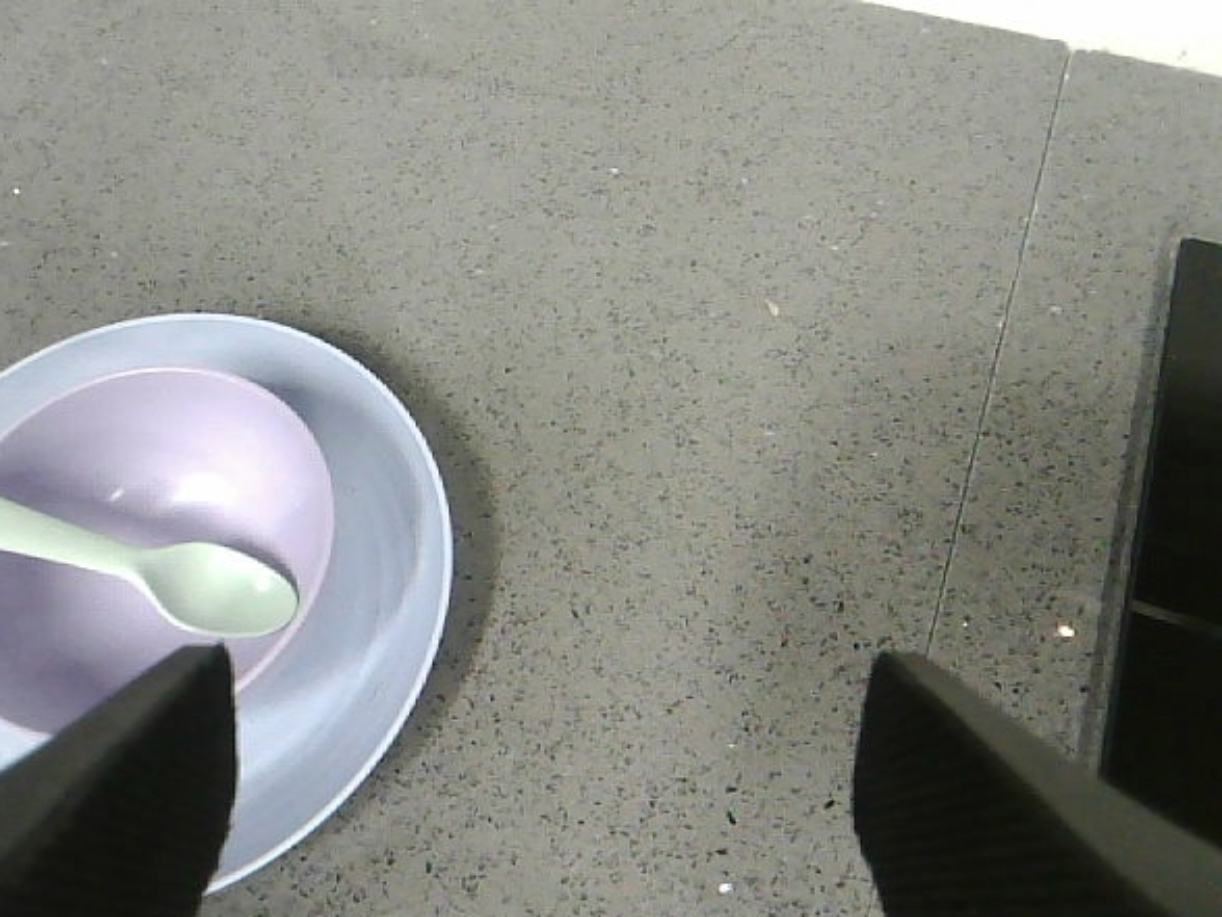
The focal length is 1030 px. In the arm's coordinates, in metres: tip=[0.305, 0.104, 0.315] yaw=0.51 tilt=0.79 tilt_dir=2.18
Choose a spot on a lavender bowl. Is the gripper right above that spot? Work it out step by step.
Lavender bowl: pixel (163, 456)
Going straight down, the gripper lands at: (611, 863)
Error right in the picture ~ -0.175 m
Error up in the picture ~ 0.147 m
Picture right, in the arm's axes = (cos(yaw), sin(yaw)) = (cos(0.51), sin(0.51)) = (0.873, 0.488)
Picture up, in the arm's axes = (-sin(yaw), cos(yaw)) = (-0.488, 0.873)
Move = error right * picture right + error up * picture up = -0.175 * (0.873, 0.488) + 0.147 * (-0.488, 0.873) = (-0.225, 0.043) m
Goal = tip + move = (0.305, 0.104) + (-0.225, 0.043) = (0.080, 0.147) m
Distance to move = sqrt((-0.225)**2 + 0.043**2) = 0.229 m
Lined up (within 0.02 m)? 0.229 >= 0.02, so no
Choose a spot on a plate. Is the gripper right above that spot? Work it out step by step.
Plate: pixel (329, 708)
Going straight down, the gripper lands at: (611, 863)
Error right in the picture ~ -0.100 m
Error up in the picture ~ 0.050 m
Picture right, in the arm's axes = (cos(yaw), sin(yaw)) = (cos(0.51), sin(0.51)) = (0.873, 0.488)
Picture up, in the arm's axes = (-sin(yaw), cos(yaw)) = (-0.488, 0.873)
Move = error right * picture right + error up * picture up = -0.100 * (0.873, 0.488) + 0.050 * (-0.488, 0.873) = (-0.112, -0.005) m
Goal = tip + move = (0.305, 0.104) + (-0.112, -0.005) = (0.193, 0.099) m
Distance to move = sqrt((-0.112)**2 + (-0.005)**2) = 0.112 m
Lined up (within 0.02 m)? 0.112 >= 0.02, so no
